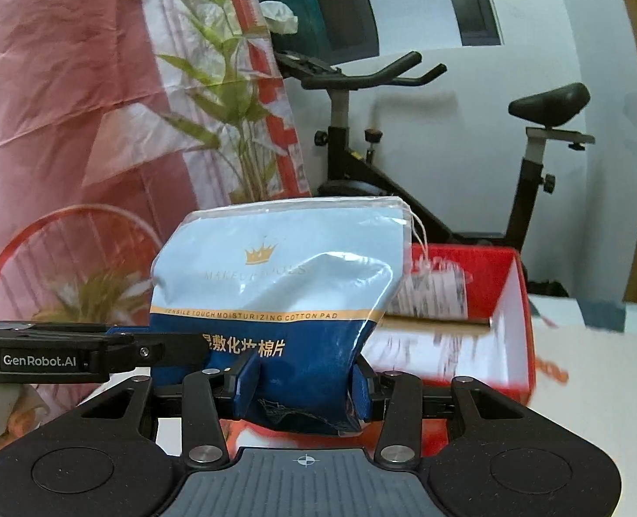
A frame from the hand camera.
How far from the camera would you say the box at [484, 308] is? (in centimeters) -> ~41.7cm
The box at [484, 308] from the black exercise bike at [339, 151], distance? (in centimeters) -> ~72.5cm
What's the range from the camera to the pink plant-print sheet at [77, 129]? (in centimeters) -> ~40.8cm
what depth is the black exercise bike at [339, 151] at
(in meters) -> ~0.993m
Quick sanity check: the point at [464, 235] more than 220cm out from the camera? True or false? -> false
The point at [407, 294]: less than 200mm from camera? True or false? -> false
